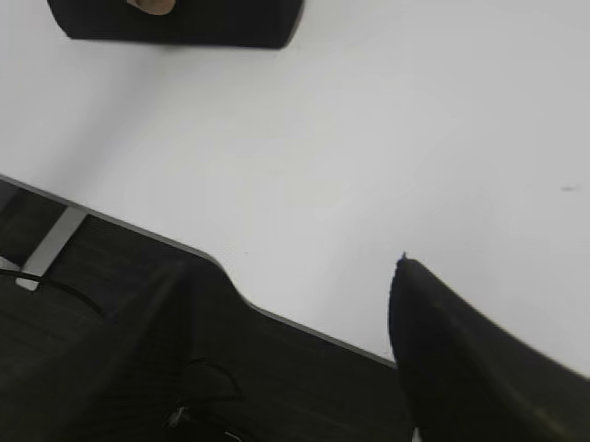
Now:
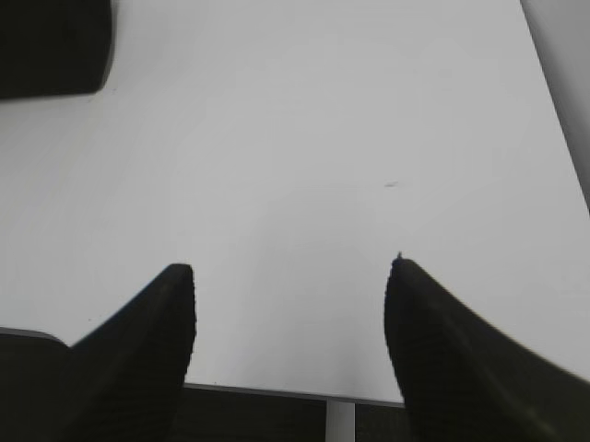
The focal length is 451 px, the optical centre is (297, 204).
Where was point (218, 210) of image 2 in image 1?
[374, 179]
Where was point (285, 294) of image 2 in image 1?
hidden
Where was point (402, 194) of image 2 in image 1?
[579, 201]
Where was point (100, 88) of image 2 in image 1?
[285, 46]
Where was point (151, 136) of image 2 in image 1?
[323, 98]
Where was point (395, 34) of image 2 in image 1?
out of view
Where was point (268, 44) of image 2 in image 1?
[456, 20]
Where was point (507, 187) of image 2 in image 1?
out of view
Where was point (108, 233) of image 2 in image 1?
[271, 180]
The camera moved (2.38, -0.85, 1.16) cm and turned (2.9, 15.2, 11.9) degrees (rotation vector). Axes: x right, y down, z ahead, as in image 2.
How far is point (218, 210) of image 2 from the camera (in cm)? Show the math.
In image 1: (374, 179)
Lens distortion: small
Corrected for the turn = (374, 179) rotated by (-2.9, -15.2, -11.9) degrees = (250, 199)
Shift in x = 250 - 218 = 32 px
Pixels from centre = 250 - 297 = -47 px
Depth = (focal length * move right - pixels from centre * move ahead) / shift = (451 * 2.38 - (-47) * 1.16) / 32 = (1073.38 - (-54.52)) / 32 = 1127.9 / 32 = 35.2 cm
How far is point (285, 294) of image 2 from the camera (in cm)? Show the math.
In image 1: hidden, so can't triangulate
Estimated depth ≈ 31.7 cm
